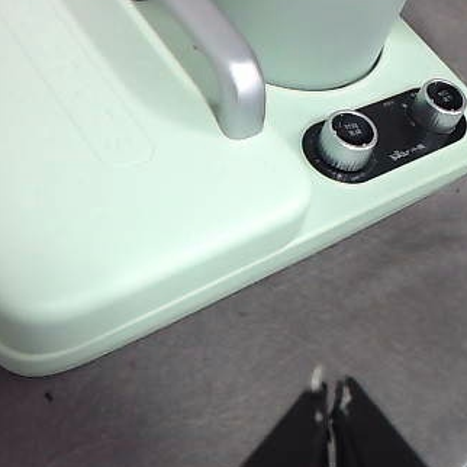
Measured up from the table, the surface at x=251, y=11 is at 10 cm.
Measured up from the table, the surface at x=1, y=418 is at 0 cm.
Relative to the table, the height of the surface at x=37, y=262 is 9 cm.
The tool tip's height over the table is 23 cm.
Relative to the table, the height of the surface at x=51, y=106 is 9 cm.
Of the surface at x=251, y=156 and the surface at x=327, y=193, the surface at x=251, y=156 is higher.
